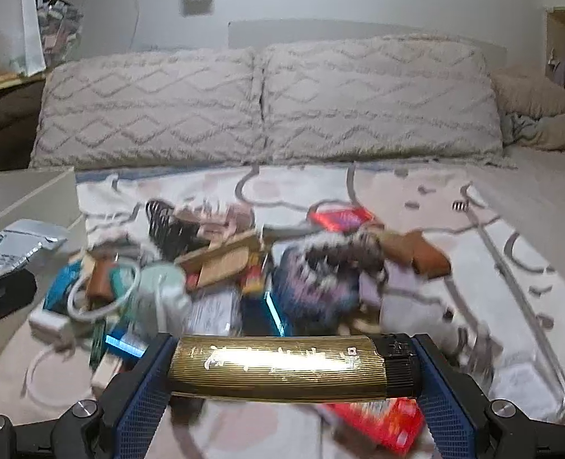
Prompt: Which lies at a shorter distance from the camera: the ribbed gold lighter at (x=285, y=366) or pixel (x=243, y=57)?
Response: The ribbed gold lighter at (x=285, y=366).

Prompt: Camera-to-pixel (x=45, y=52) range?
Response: 0.807 metres.

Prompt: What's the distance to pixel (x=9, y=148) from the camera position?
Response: 0.687 metres.

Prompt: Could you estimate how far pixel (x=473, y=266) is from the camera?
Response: 0.356 metres.

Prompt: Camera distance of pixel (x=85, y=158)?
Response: 0.759 metres.

